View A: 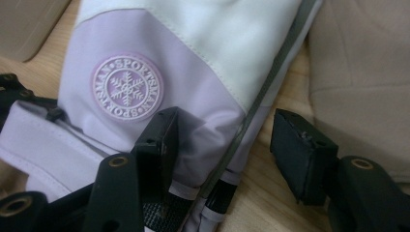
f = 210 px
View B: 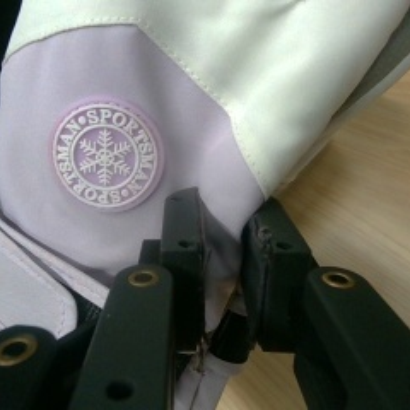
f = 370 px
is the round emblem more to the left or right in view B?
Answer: left
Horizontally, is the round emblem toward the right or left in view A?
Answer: left
